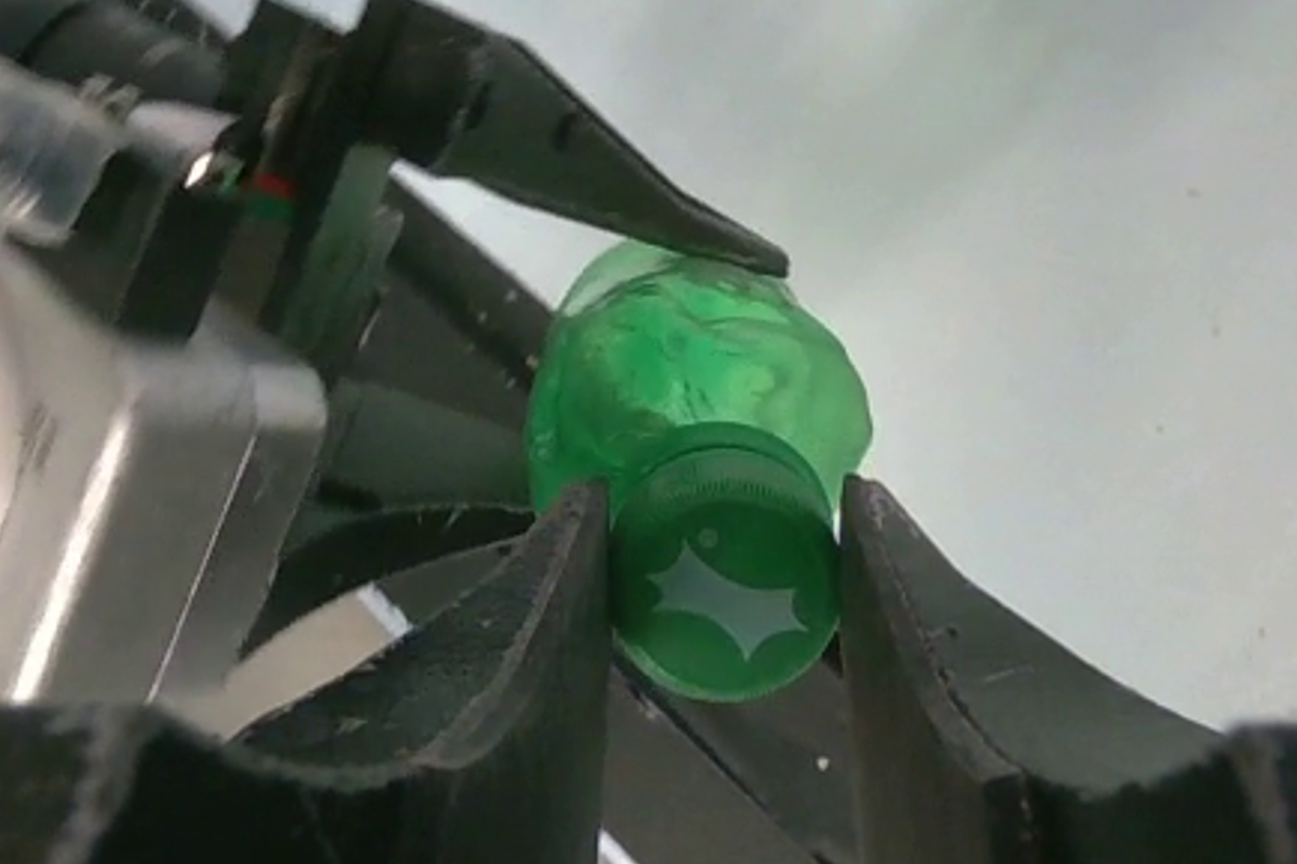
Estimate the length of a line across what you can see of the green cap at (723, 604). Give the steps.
Actual size ≈ 3.4 cm
Edges: (723, 426), (723, 701)
Apparent size = 701 − 426 = 275 px
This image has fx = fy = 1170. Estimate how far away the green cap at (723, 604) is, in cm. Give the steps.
Depth = focal length × actual size ÷ apparent size = 1170 × 3.4 ÷ 275 = 14.5 cm
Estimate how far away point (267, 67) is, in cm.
15.8
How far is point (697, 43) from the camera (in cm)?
41.5
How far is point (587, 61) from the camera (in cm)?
43.7
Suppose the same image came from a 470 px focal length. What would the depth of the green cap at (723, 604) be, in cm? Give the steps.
Depth = focal length × actual size ÷ apparent size = 470 × 3.4 ÷ 275 = 5.8 cm
